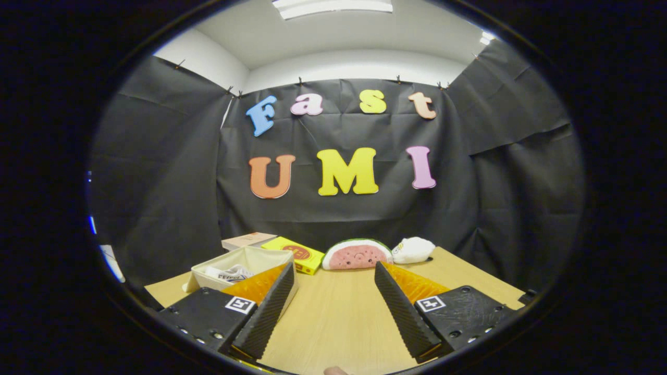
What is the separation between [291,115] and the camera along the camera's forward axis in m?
1.05

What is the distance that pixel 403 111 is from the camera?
0.99m

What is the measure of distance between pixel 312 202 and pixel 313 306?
703 mm

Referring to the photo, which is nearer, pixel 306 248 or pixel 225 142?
pixel 306 248

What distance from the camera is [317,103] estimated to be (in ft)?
3.42

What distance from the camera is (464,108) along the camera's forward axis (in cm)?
82.3

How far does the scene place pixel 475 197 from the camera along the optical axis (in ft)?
2.90

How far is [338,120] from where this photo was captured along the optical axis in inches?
40.08

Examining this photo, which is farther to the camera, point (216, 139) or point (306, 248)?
point (216, 139)

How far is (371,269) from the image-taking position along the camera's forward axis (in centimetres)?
64.2

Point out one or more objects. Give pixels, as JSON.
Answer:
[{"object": "square black-and-white fiducial tag", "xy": [431, 303]}]

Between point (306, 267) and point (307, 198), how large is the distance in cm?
51.1

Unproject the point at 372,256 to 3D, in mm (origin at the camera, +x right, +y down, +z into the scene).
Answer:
(141, 307, 629)

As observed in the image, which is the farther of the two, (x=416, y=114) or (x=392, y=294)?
(x=416, y=114)

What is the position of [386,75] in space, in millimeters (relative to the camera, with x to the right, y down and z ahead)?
(415, -1138, 1048)

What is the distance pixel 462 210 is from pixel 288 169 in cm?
121.0

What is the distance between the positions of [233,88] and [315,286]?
1880 millimetres

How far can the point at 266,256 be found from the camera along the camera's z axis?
0.47 metres
